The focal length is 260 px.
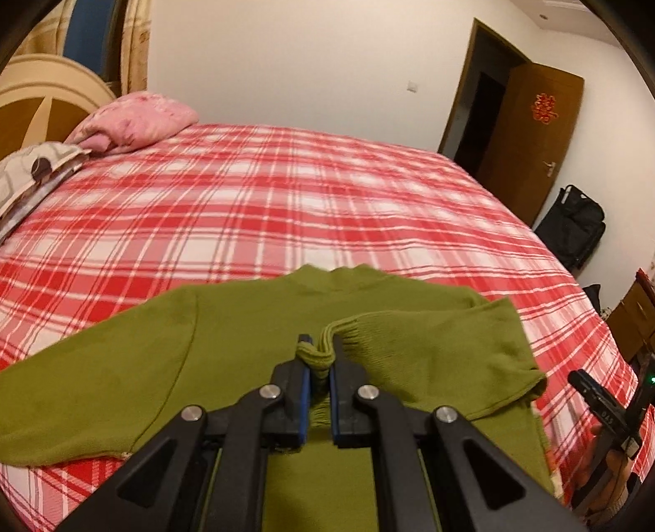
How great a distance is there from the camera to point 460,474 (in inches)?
1.50

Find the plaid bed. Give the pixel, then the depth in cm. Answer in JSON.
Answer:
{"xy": [286, 194], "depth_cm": 44.0}

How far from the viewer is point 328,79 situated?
144.3cm

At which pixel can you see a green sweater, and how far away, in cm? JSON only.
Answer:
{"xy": [228, 348], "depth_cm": 19.3}

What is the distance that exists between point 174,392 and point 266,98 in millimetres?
1806

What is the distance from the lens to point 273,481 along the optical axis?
119 millimetres

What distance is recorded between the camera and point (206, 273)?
25.8cm

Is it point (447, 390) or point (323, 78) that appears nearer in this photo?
point (447, 390)

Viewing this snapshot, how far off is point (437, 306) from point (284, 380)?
24.1 cm

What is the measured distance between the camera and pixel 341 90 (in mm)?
1514

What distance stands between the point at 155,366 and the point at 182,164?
49.6 centimetres

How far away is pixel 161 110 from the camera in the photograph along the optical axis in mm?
696

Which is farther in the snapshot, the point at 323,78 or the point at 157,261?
the point at 323,78

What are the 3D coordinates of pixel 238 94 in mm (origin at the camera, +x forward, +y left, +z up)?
(1342, 585, 1161)

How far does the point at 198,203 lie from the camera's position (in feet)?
1.19

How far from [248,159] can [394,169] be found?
17.52 inches

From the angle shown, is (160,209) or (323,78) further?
(323,78)

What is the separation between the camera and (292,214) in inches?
15.31

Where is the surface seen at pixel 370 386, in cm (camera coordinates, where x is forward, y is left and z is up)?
(7.6, -1.4, -4.0)
